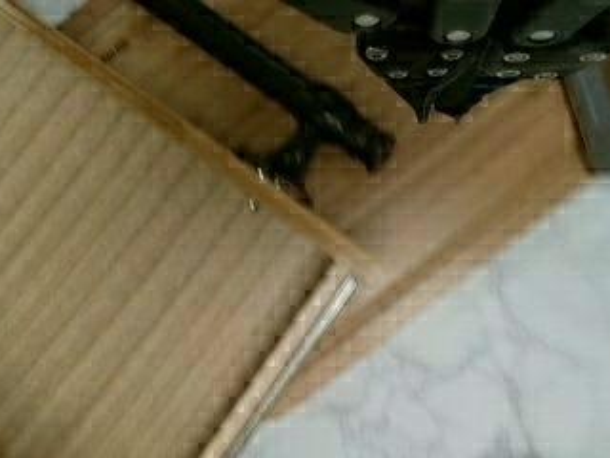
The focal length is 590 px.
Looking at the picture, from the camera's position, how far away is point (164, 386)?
0.370m

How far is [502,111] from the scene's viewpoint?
372mm

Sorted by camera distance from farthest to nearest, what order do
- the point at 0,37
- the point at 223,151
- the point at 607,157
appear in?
1. the point at 0,37
2. the point at 607,157
3. the point at 223,151

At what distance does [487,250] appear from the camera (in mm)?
370

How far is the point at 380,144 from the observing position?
0.312 meters

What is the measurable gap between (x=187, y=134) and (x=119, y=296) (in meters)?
0.136

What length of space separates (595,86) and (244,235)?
23.4 centimetres

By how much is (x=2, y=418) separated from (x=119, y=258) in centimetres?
12.5

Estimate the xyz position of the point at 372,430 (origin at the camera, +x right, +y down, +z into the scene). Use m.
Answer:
(0.044, 0.130, 0.380)

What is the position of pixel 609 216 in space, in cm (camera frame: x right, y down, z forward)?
(19.7, -0.8, 37.6)

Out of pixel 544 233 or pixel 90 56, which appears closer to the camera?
pixel 90 56

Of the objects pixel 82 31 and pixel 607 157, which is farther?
pixel 82 31

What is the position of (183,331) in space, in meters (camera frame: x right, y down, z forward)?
(-0.076, 0.064, 0.372)

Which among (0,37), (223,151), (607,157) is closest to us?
(223,151)

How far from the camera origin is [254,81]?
1.071ft

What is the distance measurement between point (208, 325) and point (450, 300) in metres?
0.156

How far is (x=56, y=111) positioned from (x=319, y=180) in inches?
6.96

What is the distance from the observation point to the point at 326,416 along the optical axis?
0.383m

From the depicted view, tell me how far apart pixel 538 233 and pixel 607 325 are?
0.236 ft

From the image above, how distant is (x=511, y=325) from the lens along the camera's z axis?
378 mm

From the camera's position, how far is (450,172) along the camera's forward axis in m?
0.373

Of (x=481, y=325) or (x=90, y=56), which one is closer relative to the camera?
(x=90, y=56)

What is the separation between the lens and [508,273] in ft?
1.245
